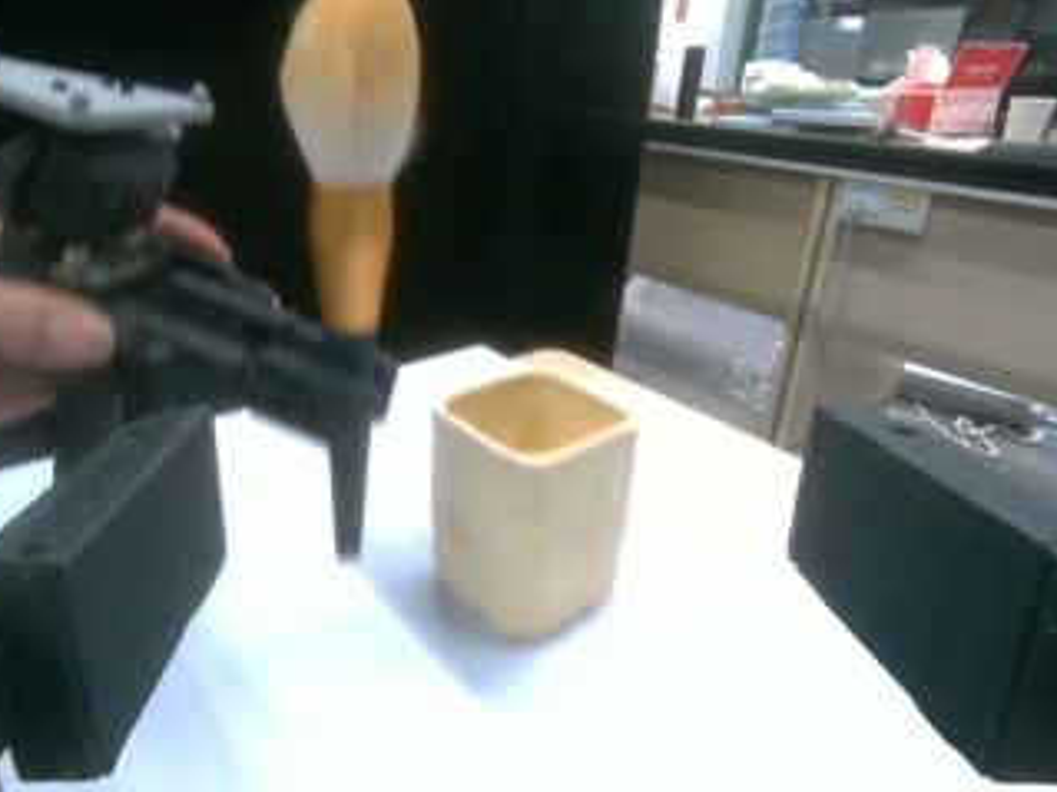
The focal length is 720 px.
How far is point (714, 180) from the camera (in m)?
1.730
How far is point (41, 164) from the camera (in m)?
0.217
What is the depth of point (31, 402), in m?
0.283
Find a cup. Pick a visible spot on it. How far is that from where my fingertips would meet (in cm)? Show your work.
Where the fingertips would meet: at (496, 436), depth ~ 11.2 cm
Cup: at (535, 439), depth ~ 40.5 cm
Ahead = object depth - fingertip depth = 40.5 - 11.2 = 29.3 cm
Right of the fingertips ~ 4.5 cm
Down from the fingertips ~ 1.9 cm
Total distance = sqrt(ahead**2 + right**2 + down**2) = sqrt(29.3**2 + 4.5**2 + 1.9**2) = 29.7 cm
